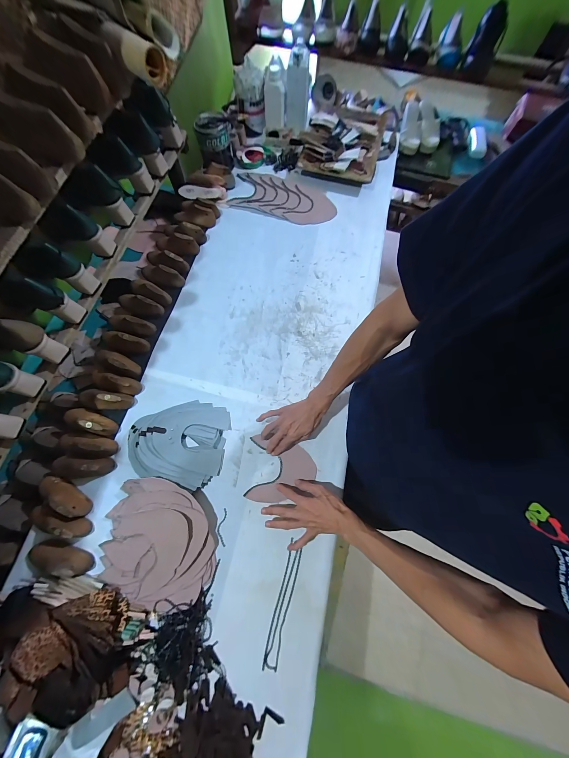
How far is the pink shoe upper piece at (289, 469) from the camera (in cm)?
60.8
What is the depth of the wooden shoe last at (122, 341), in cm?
67.9
